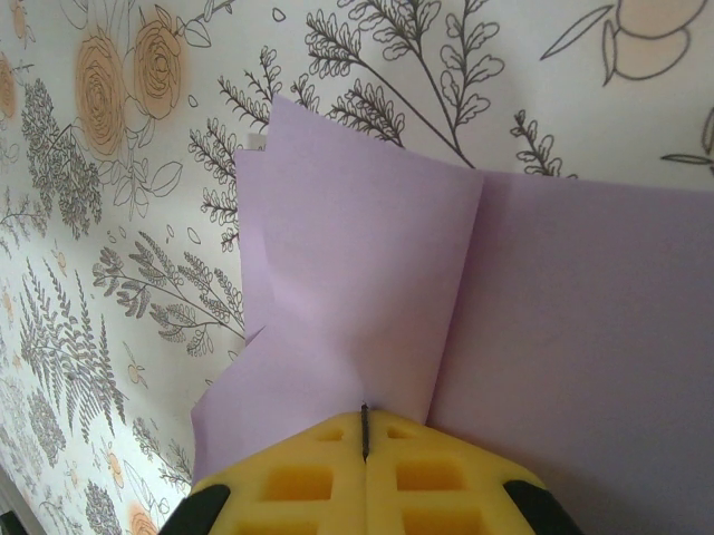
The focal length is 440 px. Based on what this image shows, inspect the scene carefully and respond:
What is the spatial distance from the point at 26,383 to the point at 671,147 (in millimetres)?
371

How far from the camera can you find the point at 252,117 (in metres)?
0.10

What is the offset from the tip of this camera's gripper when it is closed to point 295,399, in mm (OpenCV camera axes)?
(-17, -3, 14)

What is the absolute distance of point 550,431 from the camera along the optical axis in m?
0.07

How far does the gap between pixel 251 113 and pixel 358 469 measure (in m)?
0.08

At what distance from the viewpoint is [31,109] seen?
0.19 m

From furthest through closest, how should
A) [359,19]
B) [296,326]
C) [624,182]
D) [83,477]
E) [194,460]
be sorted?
[83,477] → [194,460] → [296,326] → [359,19] → [624,182]

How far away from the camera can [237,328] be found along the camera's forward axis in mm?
121

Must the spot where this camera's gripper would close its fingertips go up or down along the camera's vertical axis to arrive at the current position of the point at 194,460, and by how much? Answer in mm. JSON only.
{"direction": "down", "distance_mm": 28}

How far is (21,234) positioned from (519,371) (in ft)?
0.89

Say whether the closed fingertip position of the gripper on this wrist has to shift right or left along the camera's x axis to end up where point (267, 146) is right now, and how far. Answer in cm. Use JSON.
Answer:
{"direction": "left", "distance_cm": 2.3}

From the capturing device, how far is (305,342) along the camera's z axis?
0.10 m

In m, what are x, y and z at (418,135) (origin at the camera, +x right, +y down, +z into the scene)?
(0.010, -0.023, 0.076)

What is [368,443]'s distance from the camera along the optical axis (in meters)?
0.07

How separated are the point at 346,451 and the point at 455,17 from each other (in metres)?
0.07

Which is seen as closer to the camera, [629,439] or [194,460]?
[629,439]

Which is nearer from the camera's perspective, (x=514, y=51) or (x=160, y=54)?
(x=514, y=51)

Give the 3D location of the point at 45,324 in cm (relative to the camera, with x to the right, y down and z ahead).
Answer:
(-17.6, 3.2, 24.0)

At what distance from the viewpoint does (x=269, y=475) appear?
0.219 ft

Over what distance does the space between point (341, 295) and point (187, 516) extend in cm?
4.7

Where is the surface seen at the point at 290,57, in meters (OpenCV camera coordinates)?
(-0.015, -0.044, 0.091)

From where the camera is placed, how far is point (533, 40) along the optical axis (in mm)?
61

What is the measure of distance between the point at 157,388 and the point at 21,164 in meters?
0.15

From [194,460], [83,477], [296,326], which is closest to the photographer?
[296,326]

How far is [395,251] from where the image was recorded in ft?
0.26

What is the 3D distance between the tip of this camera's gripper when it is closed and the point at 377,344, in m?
0.02
